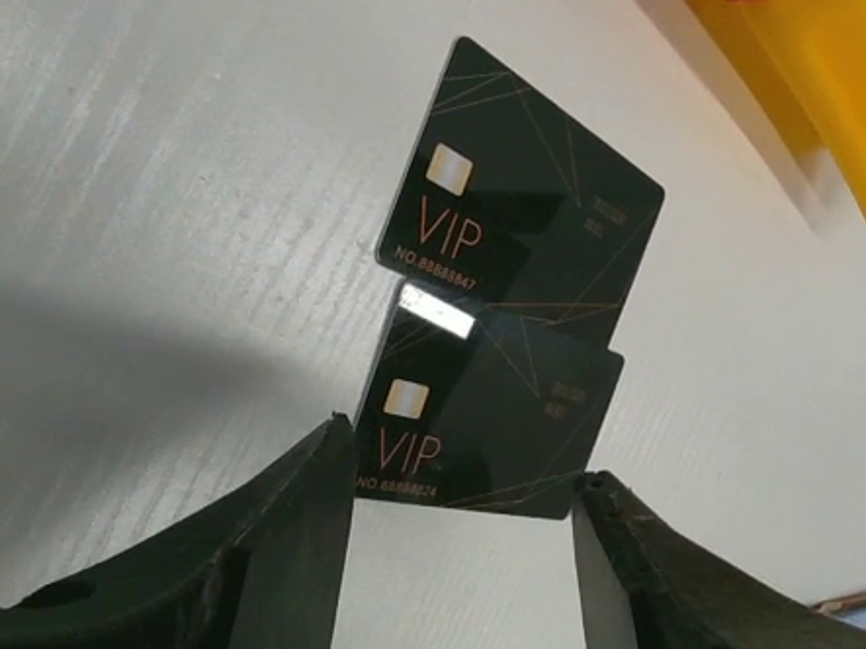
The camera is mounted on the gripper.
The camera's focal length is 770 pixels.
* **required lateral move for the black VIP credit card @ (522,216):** Right.
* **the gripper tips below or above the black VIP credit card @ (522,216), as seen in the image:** Below.
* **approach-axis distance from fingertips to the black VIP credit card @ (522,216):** 3.0 inches.
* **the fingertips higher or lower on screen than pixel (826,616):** Higher.
